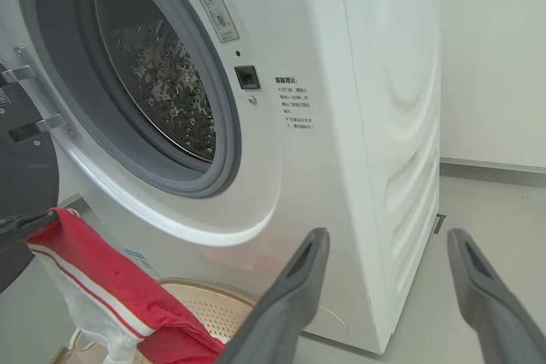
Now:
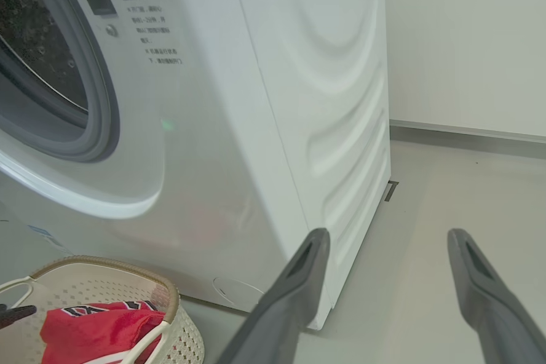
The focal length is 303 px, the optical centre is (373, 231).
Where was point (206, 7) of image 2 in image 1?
[337, 87]
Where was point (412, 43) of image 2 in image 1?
[461, 89]
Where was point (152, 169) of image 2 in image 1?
[258, 206]
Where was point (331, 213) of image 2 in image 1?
[396, 245]
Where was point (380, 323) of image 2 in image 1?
[437, 350]
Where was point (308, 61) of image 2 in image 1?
[390, 117]
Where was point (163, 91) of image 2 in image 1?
[291, 148]
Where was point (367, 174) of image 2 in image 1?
[422, 208]
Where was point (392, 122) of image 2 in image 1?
[439, 159]
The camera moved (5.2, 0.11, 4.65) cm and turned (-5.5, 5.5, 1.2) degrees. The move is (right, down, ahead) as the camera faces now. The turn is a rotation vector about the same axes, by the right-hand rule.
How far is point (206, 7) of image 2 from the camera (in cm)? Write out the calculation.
In image 1: (337, 87)
Lens distortion: small
With the camera's turn undone = (337, 87) rotated by (5.5, -5.5, -1.2) degrees = (301, 48)
Disparity in x = 301 - 206 = 95 px
Pixels from centre = 301 - 373 = -72 px
Depth = (focal length × move right - pixels from centre × move ahead) / disparity = (303 × 5.2 - (-72) × 4.65) / 95 = (1575.6 - (-334.8)) / 95 = 1910.4 / 95 = 20.1 cm
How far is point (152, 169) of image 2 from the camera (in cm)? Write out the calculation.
In image 1: (258, 206)
Lens distortion: small
With the camera's turn undone = (258, 206) rotated by (5.5, -5.5, -1.2) degrees = (221, 178)
Disparity in x = 221 - 152 = 69 px
Pixels from centre = 221 - 373 = -152 px
Depth = (focal length × move right - pixels from centre × move ahead) / disparity = (303 × 5.2 - (-152) × 4.65) / 69 = (1575.6 - (-706.8)) / 69 = 2282.4 / 69 = 33.1 cm
